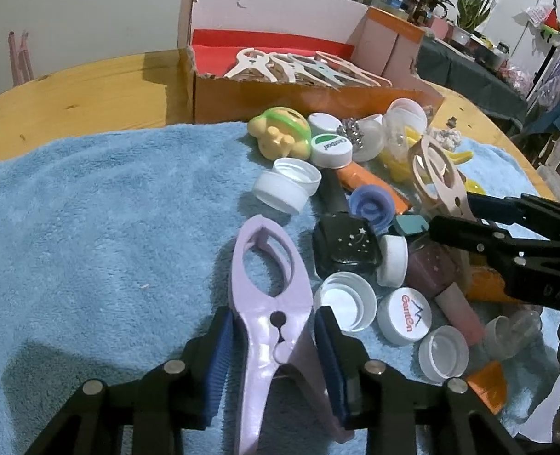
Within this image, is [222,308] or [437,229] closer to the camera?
[222,308]

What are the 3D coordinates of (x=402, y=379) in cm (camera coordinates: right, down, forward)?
(3.7, 4.5, 7.0)

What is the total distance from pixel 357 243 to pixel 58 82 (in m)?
0.383

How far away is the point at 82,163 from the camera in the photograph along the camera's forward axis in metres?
0.160

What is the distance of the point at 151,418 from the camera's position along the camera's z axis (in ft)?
0.177

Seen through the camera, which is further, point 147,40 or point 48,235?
point 147,40

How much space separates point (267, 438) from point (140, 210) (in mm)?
137

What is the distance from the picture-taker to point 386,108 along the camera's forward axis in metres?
0.242

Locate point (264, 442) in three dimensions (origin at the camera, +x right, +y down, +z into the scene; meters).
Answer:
(-0.006, 0.091, 0.095)

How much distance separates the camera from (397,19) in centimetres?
28.3

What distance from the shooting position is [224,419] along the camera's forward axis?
0.323 feet

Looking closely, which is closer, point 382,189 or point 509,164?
point 382,189

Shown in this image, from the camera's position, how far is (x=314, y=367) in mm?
106

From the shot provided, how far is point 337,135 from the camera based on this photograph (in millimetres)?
200

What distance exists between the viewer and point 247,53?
0.281m

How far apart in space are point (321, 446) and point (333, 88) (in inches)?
9.42

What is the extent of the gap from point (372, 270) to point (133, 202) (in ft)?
0.466

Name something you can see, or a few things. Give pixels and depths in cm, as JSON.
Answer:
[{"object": "blue towel", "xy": [89, 246], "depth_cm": 13.0}, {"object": "round wooden table", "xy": [66, 99], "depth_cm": 22.1}, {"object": "lilac clothes peg", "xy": [269, 305], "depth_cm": 11.6}]
